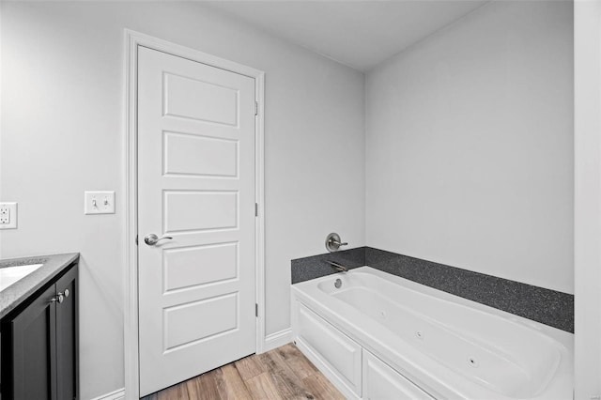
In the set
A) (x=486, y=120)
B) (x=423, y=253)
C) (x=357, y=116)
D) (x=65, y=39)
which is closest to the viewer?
(x=65, y=39)

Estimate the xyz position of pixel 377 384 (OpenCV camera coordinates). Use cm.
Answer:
(41, 99, 141)

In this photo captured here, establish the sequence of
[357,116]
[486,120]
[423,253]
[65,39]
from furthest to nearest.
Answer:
[357,116] > [423,253] > [486,120] > [65,39]

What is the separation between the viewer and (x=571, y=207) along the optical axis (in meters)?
1.41

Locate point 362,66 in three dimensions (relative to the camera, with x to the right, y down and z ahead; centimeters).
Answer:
(60, -130, 256)

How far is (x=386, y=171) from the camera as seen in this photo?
2475 mm

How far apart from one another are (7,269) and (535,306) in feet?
9.00

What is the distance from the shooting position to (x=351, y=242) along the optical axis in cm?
259

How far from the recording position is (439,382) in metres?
1.12

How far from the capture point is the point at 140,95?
1.57 metres

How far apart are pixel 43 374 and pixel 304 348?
1524 millimetres

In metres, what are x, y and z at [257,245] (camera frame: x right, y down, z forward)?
(-0.33, 0.35, 2.02)

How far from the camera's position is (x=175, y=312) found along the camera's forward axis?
1.70 metres

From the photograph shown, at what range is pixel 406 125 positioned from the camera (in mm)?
2281

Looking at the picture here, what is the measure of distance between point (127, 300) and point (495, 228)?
2333mm

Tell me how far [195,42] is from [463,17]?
6.13 feet

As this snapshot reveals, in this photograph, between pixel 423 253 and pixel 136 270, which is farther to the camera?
pixel 423 253

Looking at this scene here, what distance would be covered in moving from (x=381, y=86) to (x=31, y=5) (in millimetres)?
2436

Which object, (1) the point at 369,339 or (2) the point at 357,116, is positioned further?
(2) the point at 357,116

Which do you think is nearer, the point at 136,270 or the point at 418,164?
the point at 136,270

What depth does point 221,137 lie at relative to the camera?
6.07 ft

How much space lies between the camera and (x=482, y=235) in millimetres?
1786

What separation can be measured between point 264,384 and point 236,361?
0.33 metres
